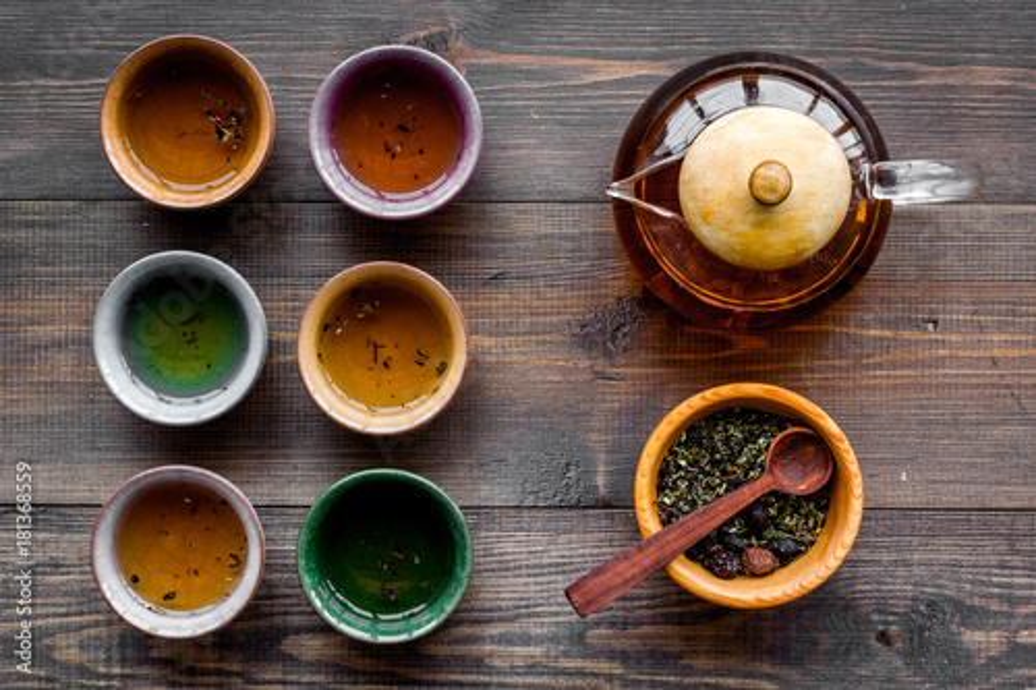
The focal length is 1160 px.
In this image, the depth of the purple ceramic cup at (357, 187) is roughly 55.2 cm.
From the lens, the white ceramic cup at (131, 597) is about 54.7 cm away.
Along the camera's viewing axis, the wooden bowl at (836, 512) is 53.6 cm out.
Seen from the camera, the green ceramic cup at (384, 556) lies at a depth of 55.8 cm.
Relative to the camera, the wooden spoon at (674, 539) sits at a depth of 51.9 cm.
Measured from the camera, the point at (620, 297) is 56.7 cm away.
